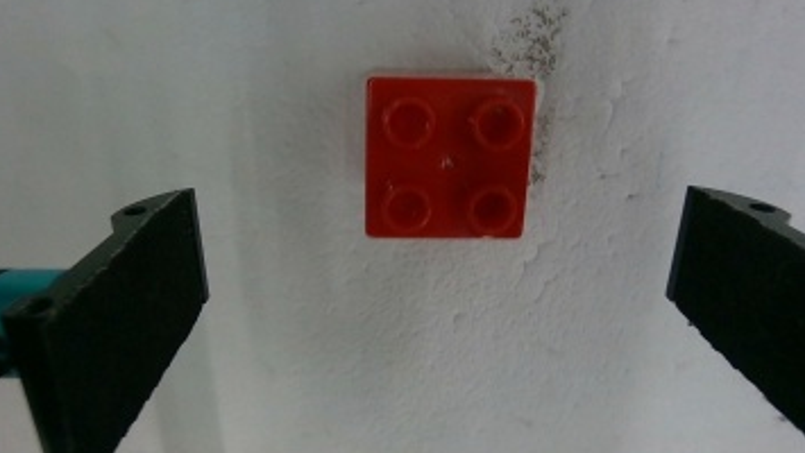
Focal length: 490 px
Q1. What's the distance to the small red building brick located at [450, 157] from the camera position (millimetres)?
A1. Close to 93 millimetres.

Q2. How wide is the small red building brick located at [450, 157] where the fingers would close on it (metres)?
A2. Best guess: 0.031 metres.

